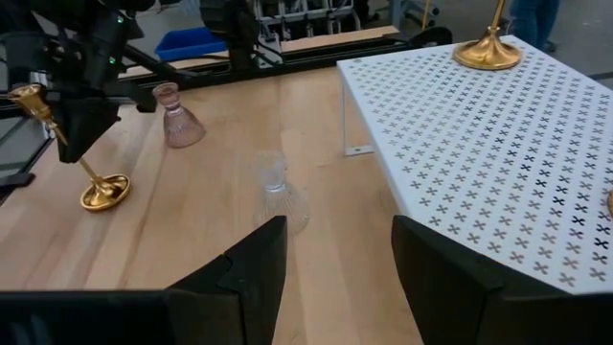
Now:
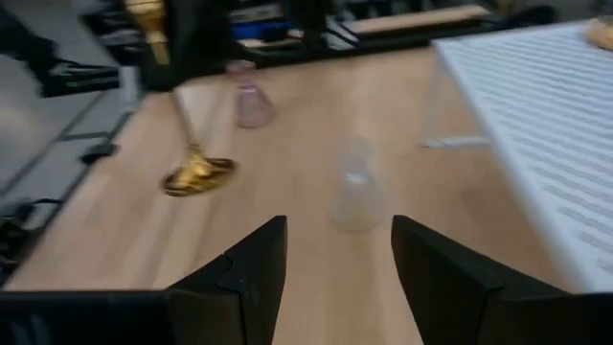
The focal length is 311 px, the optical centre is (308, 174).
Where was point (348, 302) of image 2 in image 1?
hidden
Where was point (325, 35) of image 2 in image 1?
[255, 56]
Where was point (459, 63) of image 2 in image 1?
[355, 81]
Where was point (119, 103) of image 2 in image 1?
[39, 130]
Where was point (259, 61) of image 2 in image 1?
[187, 83]
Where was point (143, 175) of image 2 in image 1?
[63, 203]
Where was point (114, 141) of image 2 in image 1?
[31, 170]
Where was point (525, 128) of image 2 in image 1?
[401, 135]
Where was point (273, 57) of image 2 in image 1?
[203, 77]
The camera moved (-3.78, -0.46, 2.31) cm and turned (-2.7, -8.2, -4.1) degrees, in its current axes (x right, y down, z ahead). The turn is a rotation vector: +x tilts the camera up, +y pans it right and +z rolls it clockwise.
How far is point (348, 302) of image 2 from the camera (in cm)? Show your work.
Match in image 1: hidden, so can't triangulate
Estimated depth ≈ 28.5 cm
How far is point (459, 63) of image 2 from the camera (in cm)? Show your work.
Match in image 1: (355, 81)
Lens distortion: small
With the camera's turn undone = (355, 81) rotated by (2.7, 8.2, 4.1) degrees = (410, 67)
Shift in x = 410 - 459 = -49 px
Pixels from centre = 410 - 308 = 102 px
Depth = (focal length × move right - pixels from centre × move ahead) / shift = (311 × (-3.78) - 102 × 2.31) / (-49) = (-1175.58 - 235.62) / (-49) = -1411.2 / (-49) = 28.8 cm
